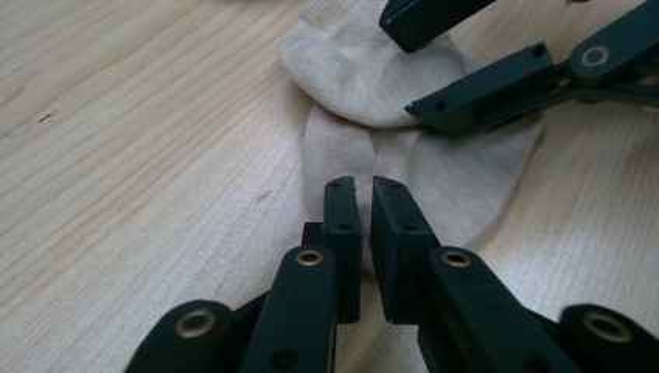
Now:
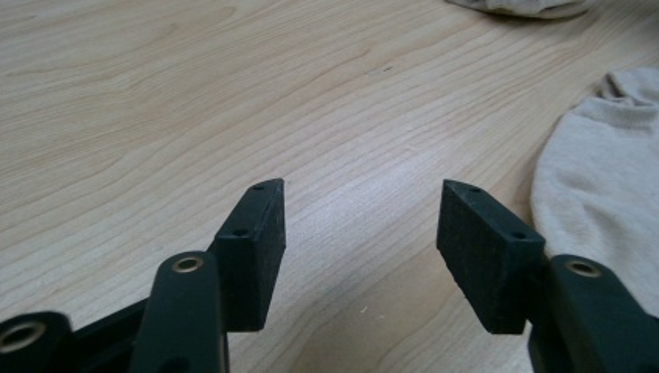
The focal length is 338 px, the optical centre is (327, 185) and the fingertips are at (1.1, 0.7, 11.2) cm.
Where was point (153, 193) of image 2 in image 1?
out of view
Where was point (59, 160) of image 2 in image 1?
out of view
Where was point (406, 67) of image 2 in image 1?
[78, 106]
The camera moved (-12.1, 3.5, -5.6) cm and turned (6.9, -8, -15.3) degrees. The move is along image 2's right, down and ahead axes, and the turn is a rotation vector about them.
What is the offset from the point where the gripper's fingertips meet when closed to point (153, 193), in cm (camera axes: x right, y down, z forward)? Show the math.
Match in image 1: out of view, so can't triangulate
Depth ~ 15.2 cm
Right of the camera = (x - centre x) * depth / focal length = (153 - 327) * 15.2 / 338 = -7.8 cm
Down from the camera = (y - centre y) * depth / focal length = (193 - 185) * 15.2 / 338 = 0.4 cm
Offset = (right, down, depth) - fingertips = (-7.8, 0.4, 15.2) - (1.1, 0.7, 11.2) = (-8.9, -0.3, 4.0) cm
If I closed now, would that point be between the fingertips? no
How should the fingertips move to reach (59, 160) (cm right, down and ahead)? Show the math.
Match in image 1: out of view, so can't triangulate
Depth ~ 15.9 cm
Right of the camera ~ -12.8 cm
Down from the camera ~ -1.2 cm
Offset = (right, down, depth) - fingertips = (-12.8, -1.2, 15.9) - (1.1, 0.7, 11.2) = (-13.9, -1.9, 4.7) cm
If I closed now, would that point be between the fingertips? no
